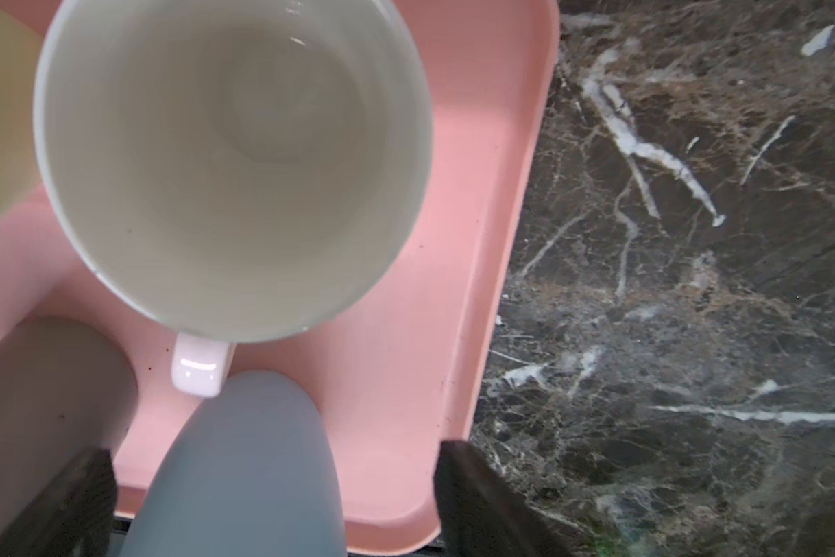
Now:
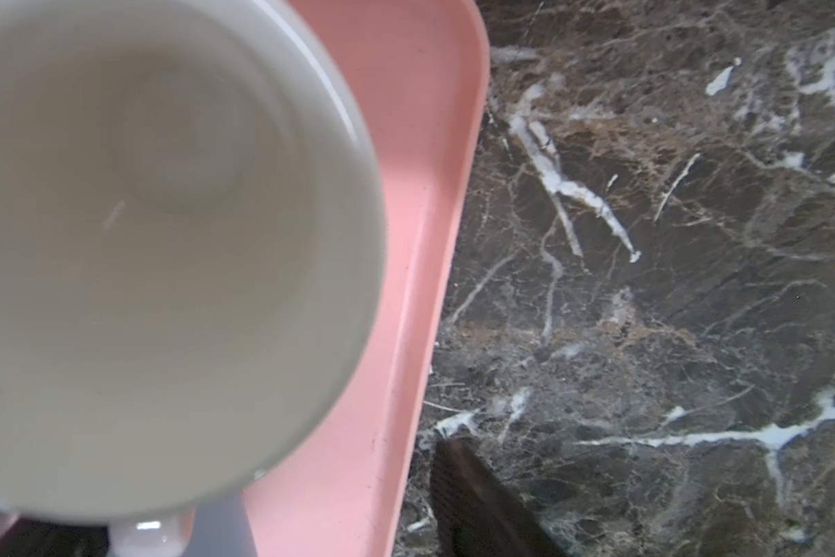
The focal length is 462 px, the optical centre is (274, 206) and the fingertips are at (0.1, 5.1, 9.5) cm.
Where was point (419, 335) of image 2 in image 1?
[487, 286]
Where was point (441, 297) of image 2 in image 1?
[508, 247]
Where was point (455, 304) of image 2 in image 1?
[525, 259]
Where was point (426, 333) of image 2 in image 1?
[493, 284]
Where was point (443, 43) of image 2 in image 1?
[513, 11]
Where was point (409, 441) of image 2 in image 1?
[475, 387]
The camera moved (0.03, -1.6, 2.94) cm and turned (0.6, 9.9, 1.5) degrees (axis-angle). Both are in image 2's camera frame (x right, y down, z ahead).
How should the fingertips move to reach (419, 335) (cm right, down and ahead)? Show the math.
Match in image 1: (487, 286)
Lens distortion: small
Without the rotation = (487, 286) rotated by (-0.6, -9.9, -1.5) degrees = (399, 282)
Parallax in y = 282 − 335 = -53 px
Pixels from centre = 282 − 206 = 76 px
Depth = (focal length × move down − pixels from centre × move ahead) / parallax = (462 × (-1.6) − 76 × 2.94) / (-53) = (-739.2 − 223.44) / (-53) = -962.64 / (-53) = 18.2 cm
Right of the camera ≈ 5.7 cm
Down from the camera ≈ 4.7 cm
Offset = (right, down, depth) − fingertips = (5.7, 4.7, 18.2) − (0.1, 5.1, 9.5) = (5.6, -0.4, 8.7) cm
Between the fingers? no
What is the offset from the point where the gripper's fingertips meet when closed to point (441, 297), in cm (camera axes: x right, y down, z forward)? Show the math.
Match in image 1: (508, 247)
Lens distortion: small
Without the rotation = (508, 247) rotated by (-0.6, -9.9, -1.5) degrees = (416, 244)
Parallax in y = 244 − 297 = -53 px
Pixels from centre = 244 − 206 = 38 px
Depth = (focal length × move down − pixels from centre × move ahead) / parallax = (462 × (-1.6) − 38 × 2.94) / (-53) = (-739.2 − 111.72) / (-53) = -850.92 / (-53) = 16.1 cm
Right of the camera ≈ 5.8 cm
Down from the camera ≈ 3.0 cm
Offset = (right, down, depth) − fingertips = (5.8, 3.0, 16.1) − (0.1, 5.1, 9.5) = (5.7, -2.1, 6.6) cm
Between the fingers? no
